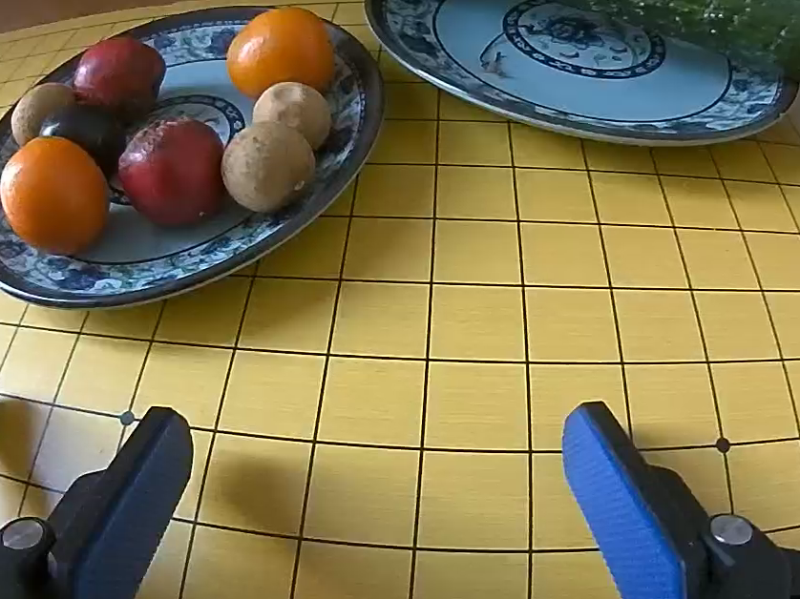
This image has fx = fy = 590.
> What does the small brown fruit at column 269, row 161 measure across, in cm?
2.4 cm
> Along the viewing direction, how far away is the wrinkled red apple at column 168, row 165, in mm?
145 mm
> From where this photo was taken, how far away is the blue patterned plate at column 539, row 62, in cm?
20.6 cm
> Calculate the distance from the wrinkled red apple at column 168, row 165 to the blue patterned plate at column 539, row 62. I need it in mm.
139 mm
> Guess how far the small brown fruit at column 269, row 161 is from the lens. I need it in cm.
14.7 cm
